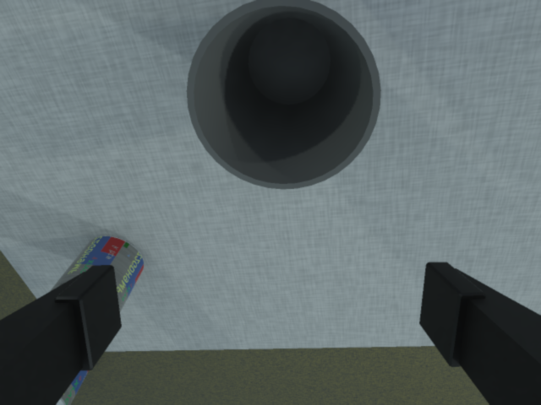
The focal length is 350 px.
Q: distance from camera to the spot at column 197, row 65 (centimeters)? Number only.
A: 13.8
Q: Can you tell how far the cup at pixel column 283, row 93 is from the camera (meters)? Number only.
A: 0.222
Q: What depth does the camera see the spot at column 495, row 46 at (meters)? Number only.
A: 0.201
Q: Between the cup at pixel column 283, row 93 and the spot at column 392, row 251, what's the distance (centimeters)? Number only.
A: 16.1
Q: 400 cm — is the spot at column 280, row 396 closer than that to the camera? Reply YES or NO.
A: YES
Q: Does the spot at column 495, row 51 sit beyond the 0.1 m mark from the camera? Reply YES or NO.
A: YES
